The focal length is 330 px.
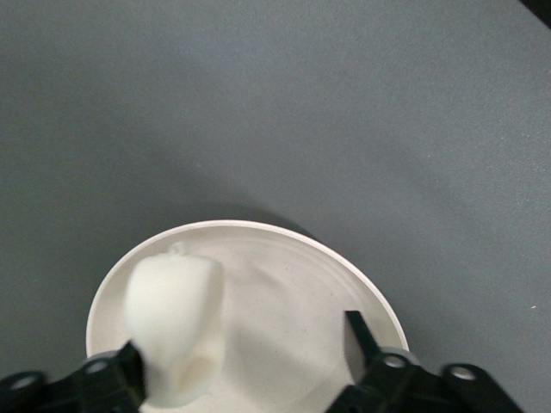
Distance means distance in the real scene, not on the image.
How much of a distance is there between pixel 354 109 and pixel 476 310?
14.1cm

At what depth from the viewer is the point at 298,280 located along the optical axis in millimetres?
205

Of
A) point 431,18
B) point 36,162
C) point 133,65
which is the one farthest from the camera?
point 36,162

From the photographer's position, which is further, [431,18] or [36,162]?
[36,162]

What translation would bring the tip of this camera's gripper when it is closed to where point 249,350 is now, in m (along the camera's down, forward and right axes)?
(0.032, 0.059, -0.009)

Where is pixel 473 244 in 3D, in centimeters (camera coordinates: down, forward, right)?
(2.0, 19.0, 11.2)

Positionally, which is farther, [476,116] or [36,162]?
[36,162]

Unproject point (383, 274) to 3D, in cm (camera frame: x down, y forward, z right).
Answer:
(3.9, 20.2, 6.4)

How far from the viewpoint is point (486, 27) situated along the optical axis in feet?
0.527

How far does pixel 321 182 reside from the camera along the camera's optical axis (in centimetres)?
19.1

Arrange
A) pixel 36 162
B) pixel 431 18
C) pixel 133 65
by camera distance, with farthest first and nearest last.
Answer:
pixel 36 162
pixel 133 65
pixel 431 18

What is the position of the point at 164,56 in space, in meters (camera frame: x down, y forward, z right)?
(-0.085, 0.182, -0.062)

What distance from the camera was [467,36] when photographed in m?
0.162

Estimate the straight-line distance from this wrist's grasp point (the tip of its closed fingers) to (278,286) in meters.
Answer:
0.047

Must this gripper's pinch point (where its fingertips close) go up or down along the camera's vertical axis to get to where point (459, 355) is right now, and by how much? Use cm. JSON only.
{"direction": "down", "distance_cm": 3.0}

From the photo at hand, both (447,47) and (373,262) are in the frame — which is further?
(373,262)

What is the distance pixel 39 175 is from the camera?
0.211m

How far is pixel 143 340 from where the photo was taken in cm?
12.9

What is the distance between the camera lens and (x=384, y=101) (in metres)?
0.175

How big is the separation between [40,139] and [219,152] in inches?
4.47

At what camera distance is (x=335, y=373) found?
21.9 centimetres

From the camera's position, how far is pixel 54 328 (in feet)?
0.801

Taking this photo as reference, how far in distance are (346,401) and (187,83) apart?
170 mm

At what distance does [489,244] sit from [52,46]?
273mm

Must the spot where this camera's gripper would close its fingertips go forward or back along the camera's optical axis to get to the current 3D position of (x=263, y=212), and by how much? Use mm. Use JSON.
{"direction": "forward", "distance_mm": 36}

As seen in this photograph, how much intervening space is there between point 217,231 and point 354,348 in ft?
0.326

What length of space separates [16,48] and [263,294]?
0.205 meters
